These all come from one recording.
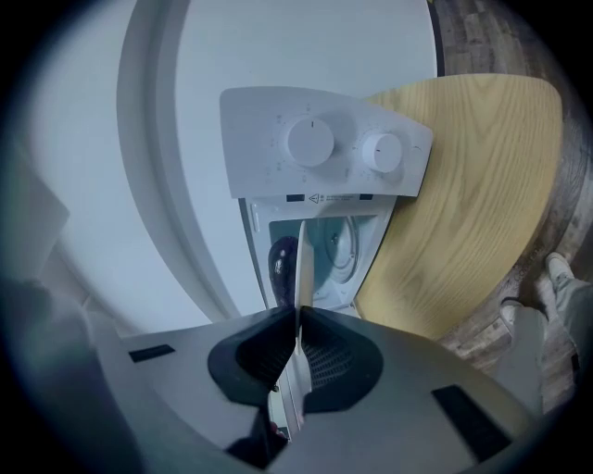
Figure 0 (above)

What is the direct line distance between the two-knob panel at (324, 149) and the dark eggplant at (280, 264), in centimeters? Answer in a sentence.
Measured point to point, the two-knob panel at (324, 149) and the dark eggplant at (280, 264) are 10.6 cm apart.
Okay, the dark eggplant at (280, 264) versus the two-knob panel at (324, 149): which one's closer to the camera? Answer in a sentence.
Weighing the dark eggplant at (280, 264) against the two-knob panel at (324, 149) for camera distance, the nearer is the two-knob panel.
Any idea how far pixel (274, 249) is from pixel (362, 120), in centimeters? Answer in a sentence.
From pixel (274, 249) to pixel (362, 120) it is 14.4 cm.
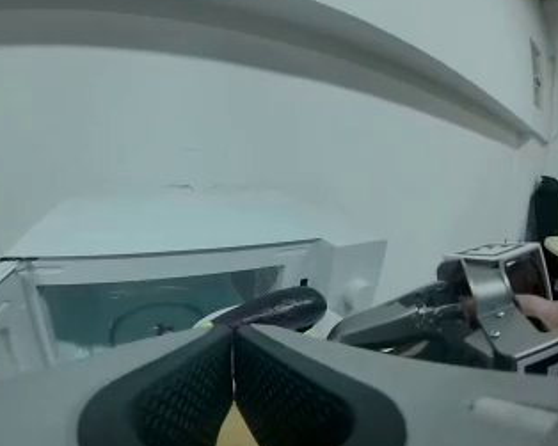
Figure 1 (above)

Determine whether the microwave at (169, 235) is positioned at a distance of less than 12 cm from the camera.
nope
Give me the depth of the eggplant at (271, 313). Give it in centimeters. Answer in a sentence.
The eggplant at (271, 313) sits 23.3 cm from the camera.
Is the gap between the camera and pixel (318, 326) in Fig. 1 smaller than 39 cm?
yep
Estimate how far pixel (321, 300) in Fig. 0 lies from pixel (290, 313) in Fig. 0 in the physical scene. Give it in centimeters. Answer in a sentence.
Going straight from pixel (290, 313) in Fig. 0 to pixel (321, 300) in Fig. 0 covers 32.9 cm.
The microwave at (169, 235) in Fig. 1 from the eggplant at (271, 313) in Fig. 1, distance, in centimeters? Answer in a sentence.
The distance from the microwave at (169, 235) in Fig. 1 to the eggplant at (271, 313) in Fig. 1 is 14.9 cm.
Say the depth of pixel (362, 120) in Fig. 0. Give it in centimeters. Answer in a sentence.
From the lens, pixel (362, 120) in Fig. 0 is about 9.8 cm away.
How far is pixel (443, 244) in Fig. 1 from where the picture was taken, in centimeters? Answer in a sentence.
Relative to the camera, pixel (443, 244) in Fig. 1 sits at a depth of 142.1 cm.
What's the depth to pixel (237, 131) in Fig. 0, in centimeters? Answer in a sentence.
From where the picture was taken, pixel (237, 131) in Fig. 0 is about 9.0 cm away.
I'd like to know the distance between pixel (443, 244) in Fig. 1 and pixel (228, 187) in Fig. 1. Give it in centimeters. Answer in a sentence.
The distance of pixel (443, 244) in Fig. 1 from pixel (228, 187) in Fig. 1 is about 128.5 cm.
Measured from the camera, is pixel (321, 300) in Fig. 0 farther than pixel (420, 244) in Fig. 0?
yep
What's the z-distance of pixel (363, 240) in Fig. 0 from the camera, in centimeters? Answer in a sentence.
The scene depth at pixel (363, 240) in Fig. 0 is 26.6 cm.
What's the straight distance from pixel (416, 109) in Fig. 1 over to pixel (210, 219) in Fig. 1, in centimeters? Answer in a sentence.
Between pixel (416, 109) in Fig. 1 and pixel (210, 219) in Fig. 1, the distance is 105.7 cm.
